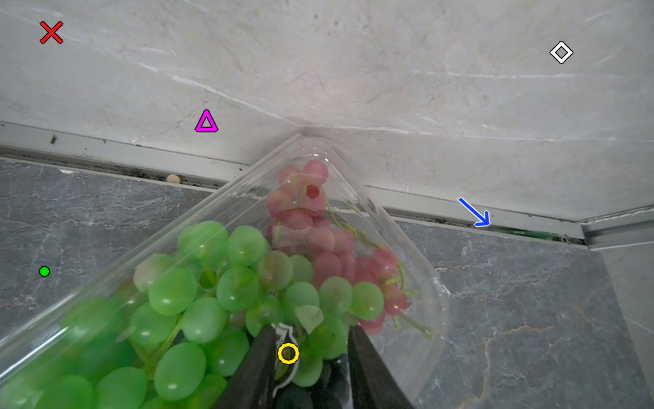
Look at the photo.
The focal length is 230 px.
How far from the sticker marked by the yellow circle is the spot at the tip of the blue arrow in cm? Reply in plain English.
Taking depth into account, the spot at the tip of the blue arrow and the sticker marked by the yellow circle are 30.5 centimeters apart.
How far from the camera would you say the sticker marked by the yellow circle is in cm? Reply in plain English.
The camera is separated from the sticker marked by the yellow circle by 7.6 centimeters.
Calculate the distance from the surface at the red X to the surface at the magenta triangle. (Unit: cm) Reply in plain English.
The 3D distance between the surface at the red X and the surface at the magenta triangle comes to 7.9 centimeters.
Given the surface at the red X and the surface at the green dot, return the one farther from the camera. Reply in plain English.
As for the surface at the red X and the surface at the green dot, the farther away is the surface at the green dot.
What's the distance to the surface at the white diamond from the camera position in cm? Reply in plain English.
The camera depth at the surface at the white diamond is 11.5 centimeters.
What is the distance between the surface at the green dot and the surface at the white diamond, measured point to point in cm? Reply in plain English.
Measured in 3D, the distance from the surface at the green dot to the surface at the white diamond is 32.7 centimeters.
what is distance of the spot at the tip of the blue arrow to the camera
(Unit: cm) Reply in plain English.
The camera sees the spot at the tip of the blue arrow at a depth of 28.2 centimeters.
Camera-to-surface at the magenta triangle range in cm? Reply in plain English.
The camera is separated from the surface at the magenta triangle by 17.0 centimeters.
